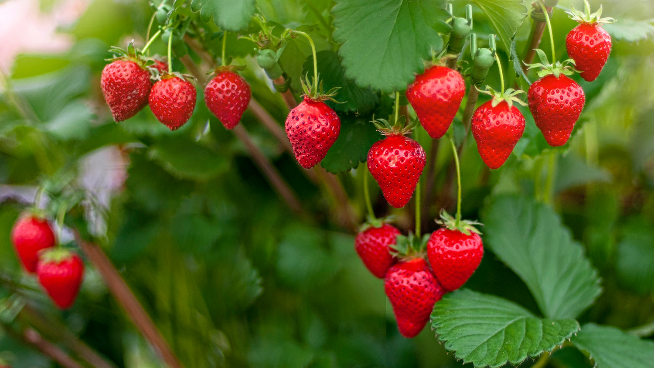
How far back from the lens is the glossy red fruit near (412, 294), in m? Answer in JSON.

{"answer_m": 0.287}

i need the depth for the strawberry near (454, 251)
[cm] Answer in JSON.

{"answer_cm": 27.6}

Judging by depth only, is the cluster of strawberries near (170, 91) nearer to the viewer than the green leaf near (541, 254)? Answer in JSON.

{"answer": true}

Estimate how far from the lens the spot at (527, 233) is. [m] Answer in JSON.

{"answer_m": 0.350}

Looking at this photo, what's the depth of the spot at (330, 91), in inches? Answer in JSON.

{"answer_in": 10.7}

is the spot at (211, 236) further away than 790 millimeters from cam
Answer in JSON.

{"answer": false}

